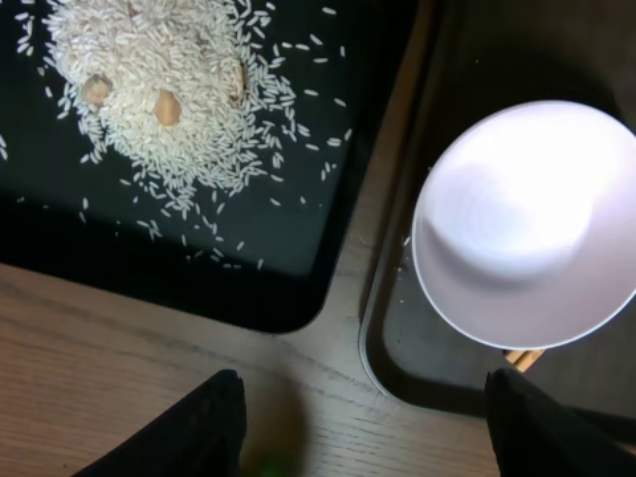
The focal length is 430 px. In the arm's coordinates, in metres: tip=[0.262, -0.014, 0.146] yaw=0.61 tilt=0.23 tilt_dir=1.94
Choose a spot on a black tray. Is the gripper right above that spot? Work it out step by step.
Black tray: at (7, 219)
Spot straight below the gripper: (346, 244)
Offset right in the image ~ -0.187 m
Offset up in the image ~ 0.009 m
Image right, in the arm's axes = (cos(yaw), sin(yaw)) = (cos(0.61), sin(0.61)) = (0.820, 0.573)
Image up, in the arm's axes = (-sin(yaw), cos(yaw)) = (-0.573, 0.820)
Move = offset right * image right + offset up * image up = -0.187 * (0.820, 0.573) + 0.009 * (-0.573, 0.820) = (-0.158, -0.100) m
Target = tip + move = (0.262, -0.014) + (-0.158, -0.100) = (0.104, -0.114) m
Length of the move = sqrt((-0.158)**2 + (-0.100)**2) = 0.187 m
Lined up (within 0.02 m)? 0.187 >= 0.02, so no
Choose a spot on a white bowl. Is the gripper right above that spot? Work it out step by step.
White bowl: at (537, 223)
Spot straight below the gripper: (346, 244)
Offset right in the image ~ 0.107 m
Offset up in the image ~ 0.010 m
Image right, in the arm's axes = (cos(yaw), sin(yaw)) = (cos(0.61), sin(0.61)) = (0.820, 0.573)
Image up, in the arm's axes = (-sin(yaw), cos(yaw)) = (-0.573, 0.820)
Move = offset right * image right + offset up * image up = 0.107 * (0.820, 0.573) + 0.010 * (-0.573, 0.820) = (0.082, 0.070) m
Target = tip + move = (0.262, -0.014) + (0.082, 0.070) = (0.344, 0.056) m
Length of the move = sqrt(0.082**2 + 0.070**2) = 0.108 m
Lined up (within 0.02 m)? 0.108 >= 0.02, so no
